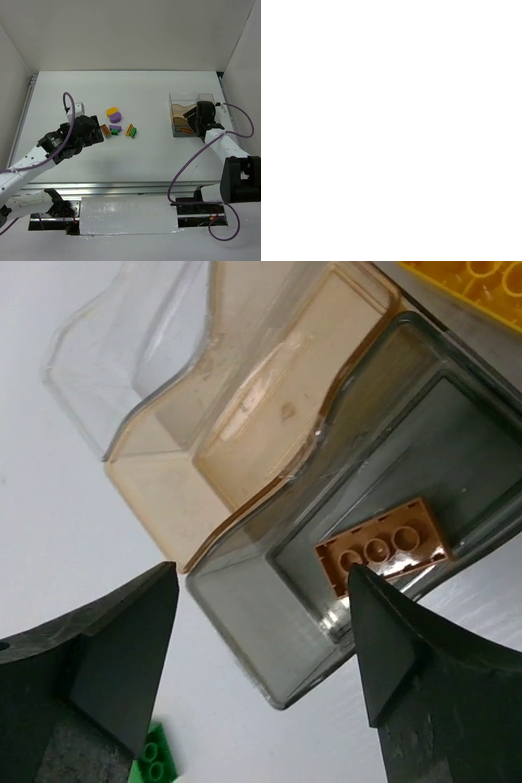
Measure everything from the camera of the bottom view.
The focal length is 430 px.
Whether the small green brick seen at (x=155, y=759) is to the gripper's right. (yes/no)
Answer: No.
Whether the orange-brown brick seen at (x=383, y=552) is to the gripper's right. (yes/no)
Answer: Yes.
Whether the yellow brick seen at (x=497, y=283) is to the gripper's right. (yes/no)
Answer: Yes.
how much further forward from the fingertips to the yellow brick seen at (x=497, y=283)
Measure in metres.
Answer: Estimated 0.093 m.
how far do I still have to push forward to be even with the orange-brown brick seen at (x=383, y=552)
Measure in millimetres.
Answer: Around 43 mm forward.
